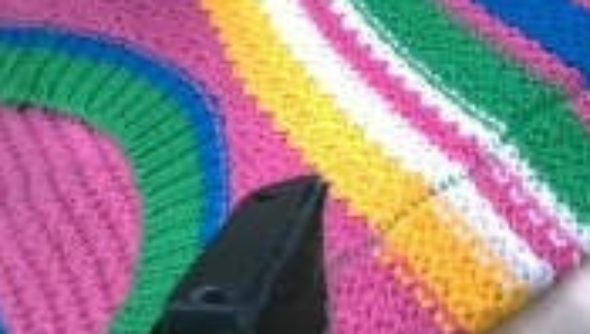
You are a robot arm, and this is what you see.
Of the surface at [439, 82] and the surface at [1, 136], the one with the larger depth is the surface at [1, 136].
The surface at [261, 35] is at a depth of 7.1 inches.
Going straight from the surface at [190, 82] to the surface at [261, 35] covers 0.8 inches.
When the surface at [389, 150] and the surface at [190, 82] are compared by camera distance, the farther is the surface at [190, 82].
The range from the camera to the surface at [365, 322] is 5.5 inches.
